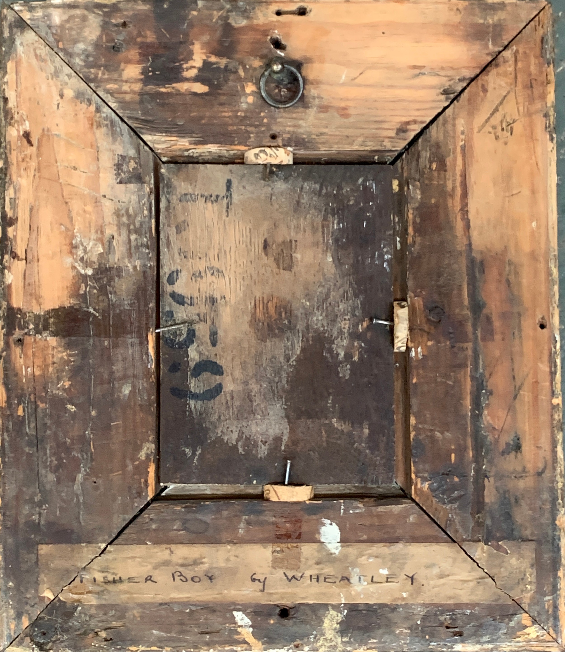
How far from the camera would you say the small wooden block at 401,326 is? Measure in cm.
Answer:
39.4 cm.
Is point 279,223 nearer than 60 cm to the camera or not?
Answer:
yes
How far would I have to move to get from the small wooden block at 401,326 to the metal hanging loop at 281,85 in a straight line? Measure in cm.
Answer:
approx 16.8 cm
